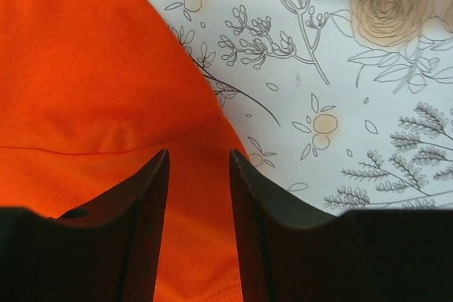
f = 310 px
[request] How far should you strafe to line up with the orange cloth located at (73, 83)? Answer in a sentence.
[reply] The side offset from the fingertips to the orange cloth located at (73, 83) works out to 6.7 centimeters to the left.
